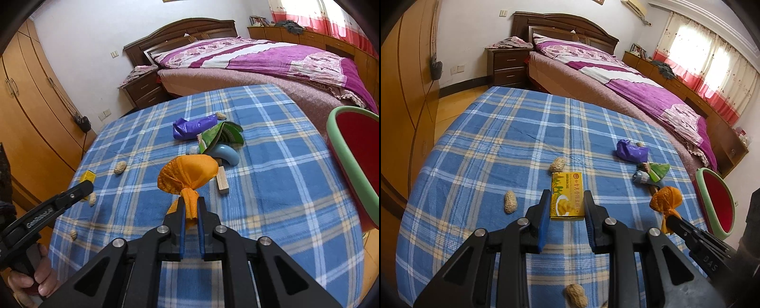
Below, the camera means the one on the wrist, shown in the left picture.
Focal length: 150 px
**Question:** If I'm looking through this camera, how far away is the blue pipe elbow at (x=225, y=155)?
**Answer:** 17.7 centimetres, roughly.

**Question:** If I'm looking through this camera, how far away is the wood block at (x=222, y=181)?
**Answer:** 16.2 centimetres, roughly.

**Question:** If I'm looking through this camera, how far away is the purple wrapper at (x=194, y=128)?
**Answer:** 22.9 centimetres, roughly.

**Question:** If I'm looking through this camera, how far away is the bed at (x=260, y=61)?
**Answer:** 58.3 centimetres, roughly.

